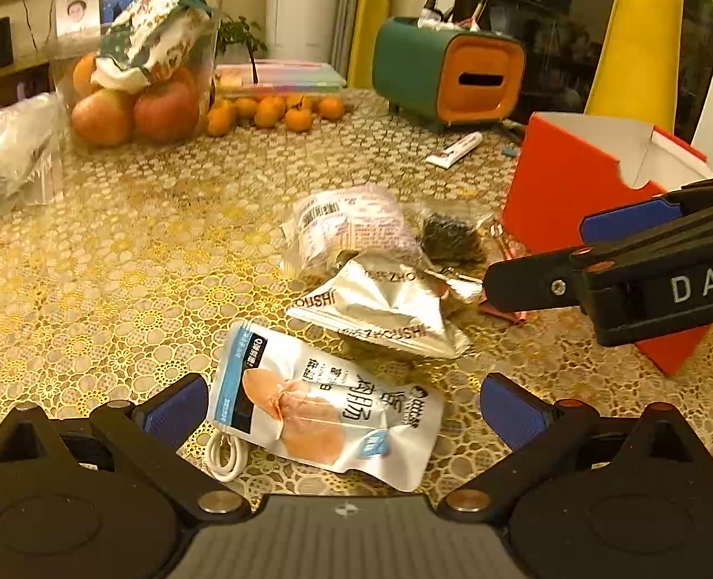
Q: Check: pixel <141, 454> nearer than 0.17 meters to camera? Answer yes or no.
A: Yes.
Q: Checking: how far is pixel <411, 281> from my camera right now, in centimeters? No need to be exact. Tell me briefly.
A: Relative to the camera, pixel <411, 281> sits at a depth of 23 centimeters.
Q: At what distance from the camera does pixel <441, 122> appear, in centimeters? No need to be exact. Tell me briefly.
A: Pixel <441, 122> sits 53 centimeters from the camera.
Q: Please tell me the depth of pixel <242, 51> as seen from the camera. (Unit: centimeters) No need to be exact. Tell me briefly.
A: Pixel <242, 51> is at a depth of 148 centimeters.
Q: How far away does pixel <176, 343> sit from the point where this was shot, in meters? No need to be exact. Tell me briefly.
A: Pixel <176, 343> is at a depth of 0.23 meters.
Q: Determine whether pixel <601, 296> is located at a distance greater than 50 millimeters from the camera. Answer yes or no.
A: Yes.
